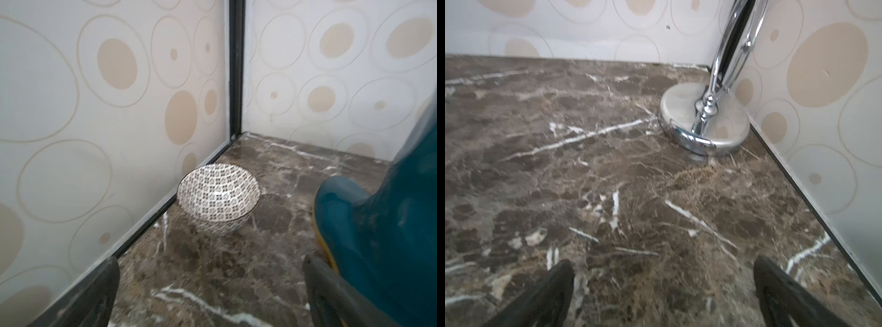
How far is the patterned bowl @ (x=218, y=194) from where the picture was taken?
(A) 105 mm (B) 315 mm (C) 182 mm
(B) 315 mm
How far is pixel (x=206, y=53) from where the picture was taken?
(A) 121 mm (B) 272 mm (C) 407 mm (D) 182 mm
(C) 407 mm
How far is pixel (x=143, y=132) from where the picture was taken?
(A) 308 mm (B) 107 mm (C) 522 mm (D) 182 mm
(A) 308 mm
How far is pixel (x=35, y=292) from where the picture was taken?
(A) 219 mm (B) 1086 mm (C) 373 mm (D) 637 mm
(A) 219 mm
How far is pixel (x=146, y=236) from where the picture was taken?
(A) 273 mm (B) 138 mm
(A) 273 mm
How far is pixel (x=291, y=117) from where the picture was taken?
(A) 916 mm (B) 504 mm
(B) 504 mm
